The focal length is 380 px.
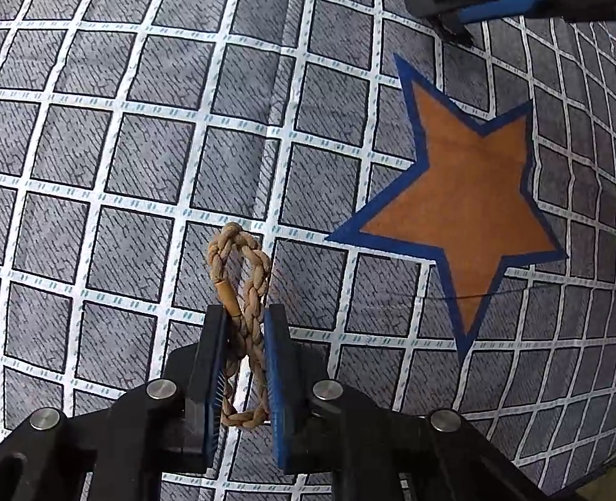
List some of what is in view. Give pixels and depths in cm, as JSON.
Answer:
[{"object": "counter", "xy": [132, 118], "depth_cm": 14.9}]

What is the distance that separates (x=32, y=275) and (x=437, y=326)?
195mm

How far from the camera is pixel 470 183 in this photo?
0.624 ft

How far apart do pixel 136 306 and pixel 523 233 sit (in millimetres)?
210

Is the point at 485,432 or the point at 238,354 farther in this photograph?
the point at 485,432

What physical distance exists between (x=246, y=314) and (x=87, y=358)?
0.086 m

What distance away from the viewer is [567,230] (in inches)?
8.36

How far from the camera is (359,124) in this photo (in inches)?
6.91

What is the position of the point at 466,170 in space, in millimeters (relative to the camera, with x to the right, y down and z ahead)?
(86, -41, 190)

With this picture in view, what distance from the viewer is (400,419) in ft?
0.251

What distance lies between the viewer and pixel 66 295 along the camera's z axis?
141 millimetres

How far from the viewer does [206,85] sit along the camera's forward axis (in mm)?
158

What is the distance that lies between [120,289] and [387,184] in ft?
0.430

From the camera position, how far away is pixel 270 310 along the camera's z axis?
0.115 m

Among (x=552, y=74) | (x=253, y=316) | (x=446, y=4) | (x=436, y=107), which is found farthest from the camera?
(x=552, y=74)

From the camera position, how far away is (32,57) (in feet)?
0.442

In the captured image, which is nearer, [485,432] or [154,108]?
[154,108]

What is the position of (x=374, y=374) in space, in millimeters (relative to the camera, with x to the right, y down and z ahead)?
(33, 60, 176)
